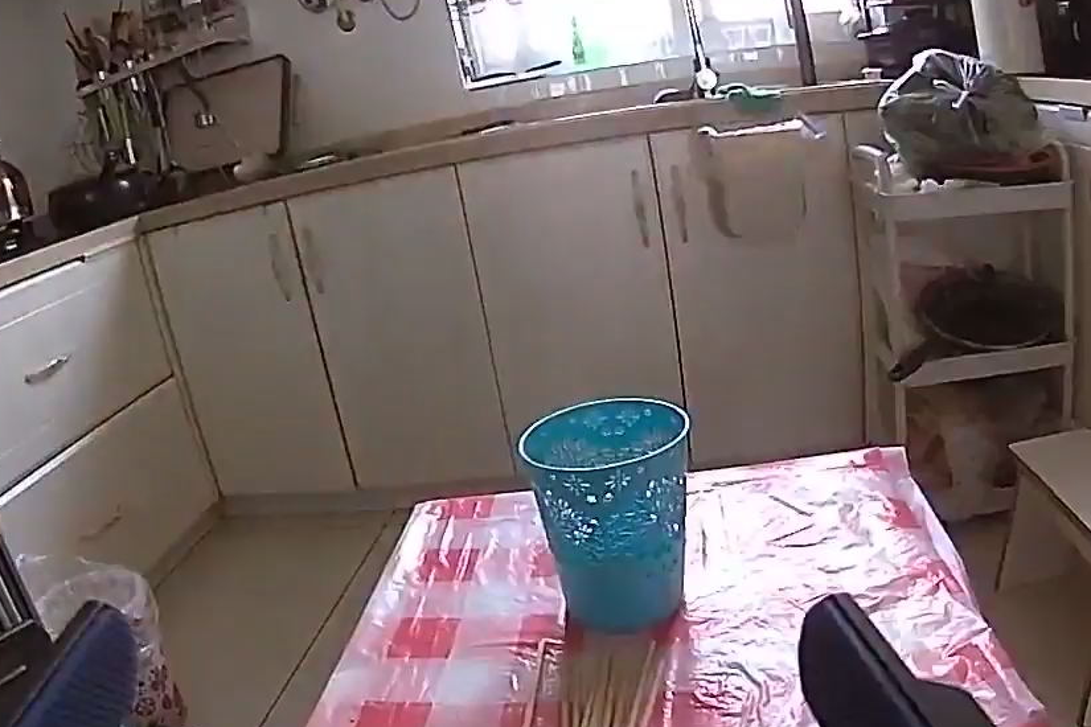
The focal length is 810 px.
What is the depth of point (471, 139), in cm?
150.7
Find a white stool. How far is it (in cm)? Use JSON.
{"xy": [1079, 496], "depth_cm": 87.3}
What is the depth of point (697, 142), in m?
1.414
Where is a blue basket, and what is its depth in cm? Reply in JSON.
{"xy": [602, 508], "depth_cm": 58.9}
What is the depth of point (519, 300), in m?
1.601
